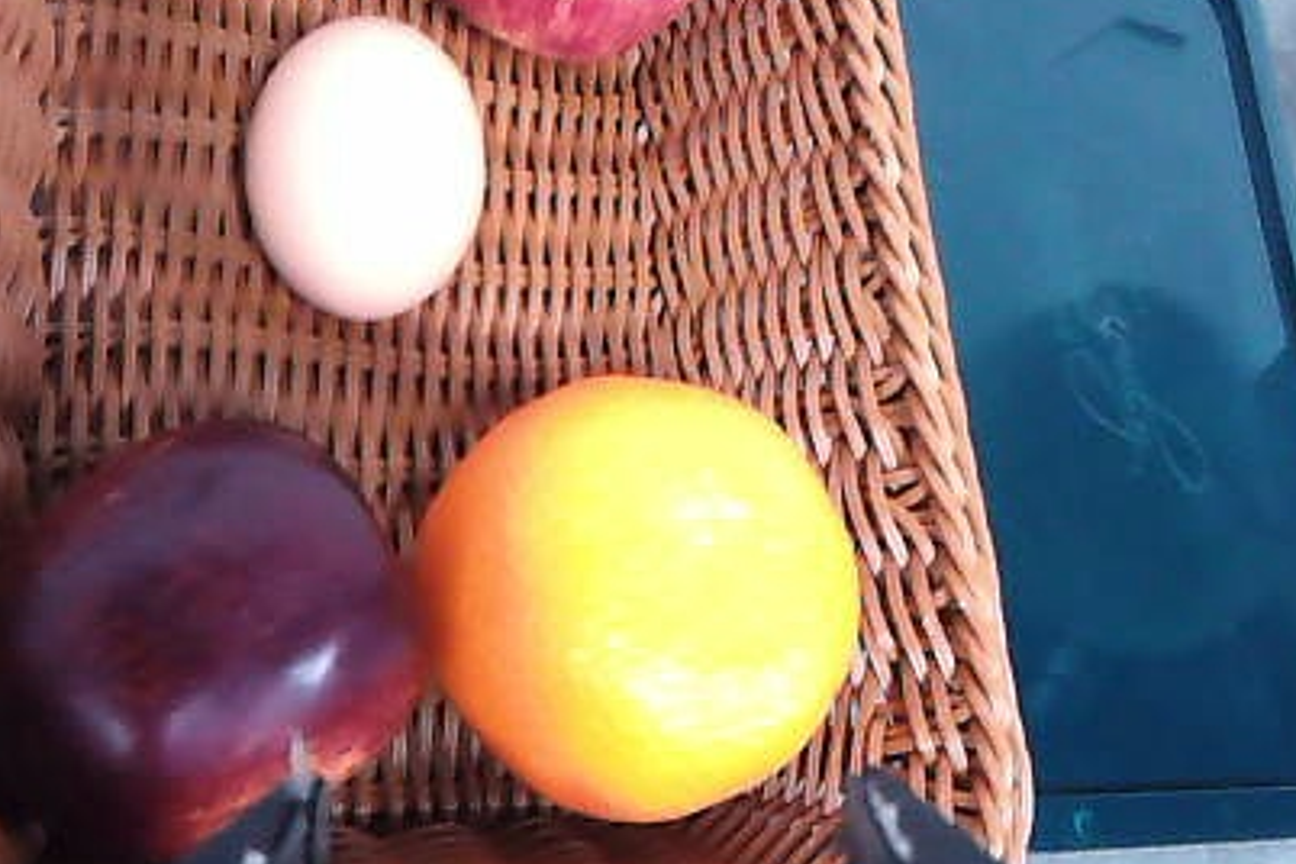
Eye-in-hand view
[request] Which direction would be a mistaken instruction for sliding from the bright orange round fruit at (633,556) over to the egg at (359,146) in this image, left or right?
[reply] right
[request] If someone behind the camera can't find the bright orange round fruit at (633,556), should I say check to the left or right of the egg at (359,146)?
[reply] right
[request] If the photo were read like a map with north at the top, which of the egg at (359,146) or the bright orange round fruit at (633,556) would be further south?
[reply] the bright orange round fruit
